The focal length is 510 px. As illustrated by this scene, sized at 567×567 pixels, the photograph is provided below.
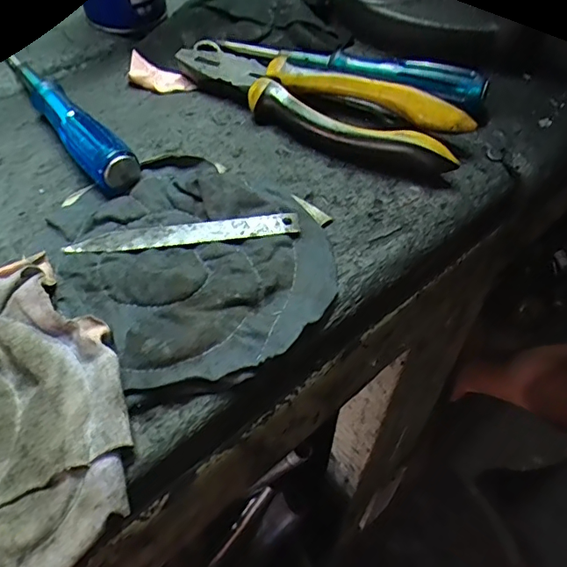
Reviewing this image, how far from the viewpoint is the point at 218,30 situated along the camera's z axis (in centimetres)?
39.2

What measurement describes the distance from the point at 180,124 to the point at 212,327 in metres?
0.170

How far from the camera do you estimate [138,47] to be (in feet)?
1.270

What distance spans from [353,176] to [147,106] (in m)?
0.154

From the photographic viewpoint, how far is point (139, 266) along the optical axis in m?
0.256

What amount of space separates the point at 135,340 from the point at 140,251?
56 mm

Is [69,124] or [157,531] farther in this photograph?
[69,124]

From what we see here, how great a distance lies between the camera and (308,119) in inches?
12.52

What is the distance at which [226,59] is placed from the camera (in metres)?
0.350

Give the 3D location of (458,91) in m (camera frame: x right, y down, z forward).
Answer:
(0.111, -0.122, 0.325)

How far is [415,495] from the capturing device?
101.5 cm

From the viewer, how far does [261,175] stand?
309mm

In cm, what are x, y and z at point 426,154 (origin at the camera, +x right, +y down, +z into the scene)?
(8.1, -7.4, 29.2)

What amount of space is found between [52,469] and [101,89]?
0.277 m

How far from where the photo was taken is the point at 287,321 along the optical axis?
9.35 inches

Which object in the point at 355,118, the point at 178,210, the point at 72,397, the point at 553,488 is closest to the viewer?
the point at 72,397

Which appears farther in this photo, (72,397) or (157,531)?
(157,531)

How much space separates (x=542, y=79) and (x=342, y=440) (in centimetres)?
37.3

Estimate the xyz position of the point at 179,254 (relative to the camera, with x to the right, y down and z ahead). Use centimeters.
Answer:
(-5.4, -1.5, 26.7)

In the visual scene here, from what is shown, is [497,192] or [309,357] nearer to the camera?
[309,357]

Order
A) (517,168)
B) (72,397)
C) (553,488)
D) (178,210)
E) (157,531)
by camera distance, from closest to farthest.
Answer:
(72,397), (157,531), (178,210), (517,168), (553,488)

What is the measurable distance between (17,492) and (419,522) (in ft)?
3.209

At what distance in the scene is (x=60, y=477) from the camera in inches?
7.64
